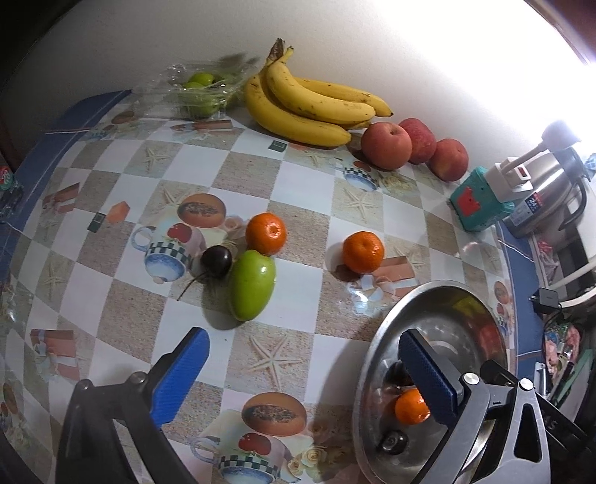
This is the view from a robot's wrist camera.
the green fruit at (253, 271) longest visible dimension	5.4 cm
nearer the camera, the bowl at (460, 328) or the small dark round fruit at (216, 259)	the small dark round fruit
gripper opening for the green fruit at (253, 271)	3.4 cm
